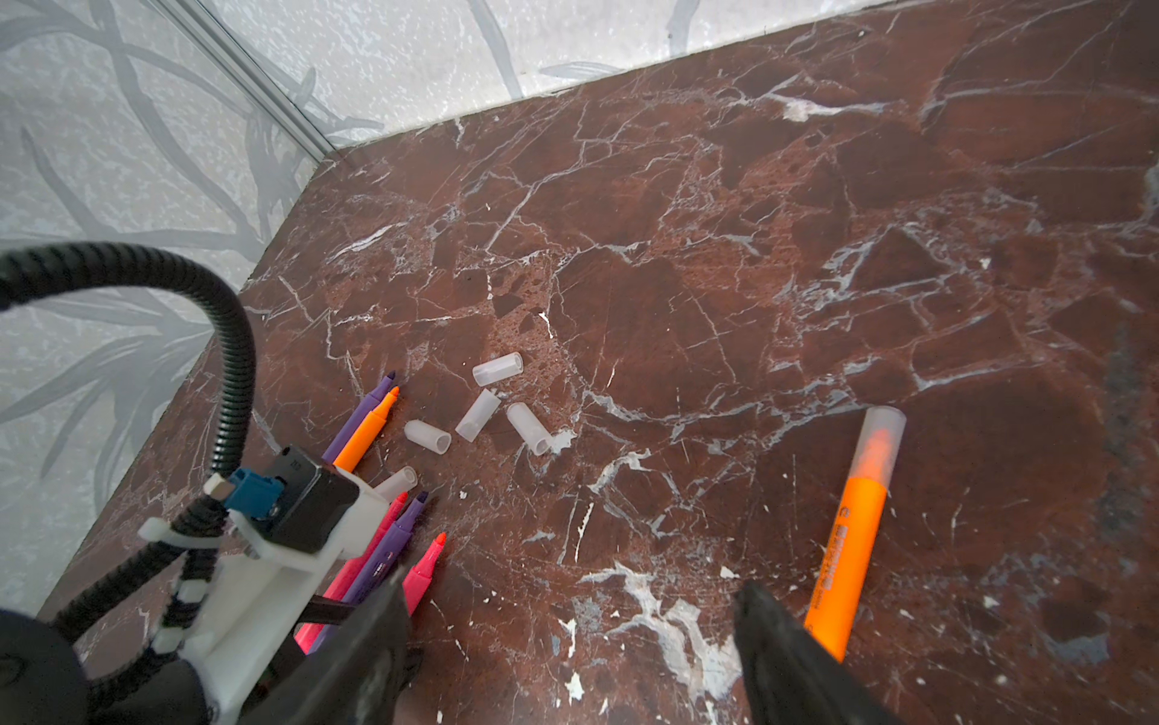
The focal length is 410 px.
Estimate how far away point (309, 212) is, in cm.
58.7
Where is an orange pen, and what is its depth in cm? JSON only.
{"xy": [835, 600], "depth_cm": 17.3}
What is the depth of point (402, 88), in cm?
56.6
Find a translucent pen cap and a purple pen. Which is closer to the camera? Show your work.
Translucent pen cap: at (883, 426), depth: about 18.8 cm
Purple pen: at (380, 391), depth: about 34.9 cm
Depths: 18.8 < 34.9
Closer to the camera: translucent pen cap
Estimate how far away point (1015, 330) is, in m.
0.199
